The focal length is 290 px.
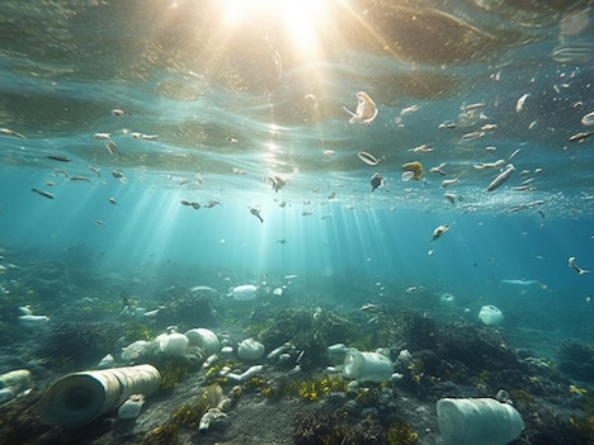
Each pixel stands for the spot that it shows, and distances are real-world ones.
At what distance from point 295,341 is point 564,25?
12.6 m

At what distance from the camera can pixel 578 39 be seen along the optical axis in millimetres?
6954

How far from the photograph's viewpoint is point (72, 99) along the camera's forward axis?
15460mm

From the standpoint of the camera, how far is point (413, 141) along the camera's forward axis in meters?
15.7

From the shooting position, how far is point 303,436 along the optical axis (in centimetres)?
598

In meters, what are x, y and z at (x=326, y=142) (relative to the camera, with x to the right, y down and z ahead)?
(1.99, -4.88, 17.79)

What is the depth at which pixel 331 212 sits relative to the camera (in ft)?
214

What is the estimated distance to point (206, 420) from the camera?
265 inches

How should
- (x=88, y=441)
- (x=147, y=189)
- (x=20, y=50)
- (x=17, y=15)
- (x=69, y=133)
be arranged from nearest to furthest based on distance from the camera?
(x=88, y=441) → (x=17, y=15) → (x=20, y=50) → (x=69, y=133) → (x=147, y=189)

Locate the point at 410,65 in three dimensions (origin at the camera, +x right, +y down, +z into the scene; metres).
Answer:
(3.79, -5.16, 9.17)

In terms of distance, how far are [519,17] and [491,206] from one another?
33.9m

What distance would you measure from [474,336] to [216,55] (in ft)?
45.1

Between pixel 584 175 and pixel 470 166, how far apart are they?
27.1ft

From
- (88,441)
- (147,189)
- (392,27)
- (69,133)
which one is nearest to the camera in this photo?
(88,441)

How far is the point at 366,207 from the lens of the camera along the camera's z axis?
160 feet

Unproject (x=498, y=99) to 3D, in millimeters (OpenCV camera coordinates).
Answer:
(7755, -4724, 10257)

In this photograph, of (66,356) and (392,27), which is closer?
(392,27)

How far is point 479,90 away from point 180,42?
10.2 m

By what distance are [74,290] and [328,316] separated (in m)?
22.0

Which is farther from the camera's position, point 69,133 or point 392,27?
point 69,133

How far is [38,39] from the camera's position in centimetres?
1065

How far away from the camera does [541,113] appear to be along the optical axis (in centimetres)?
1083

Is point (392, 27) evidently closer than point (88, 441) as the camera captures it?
No
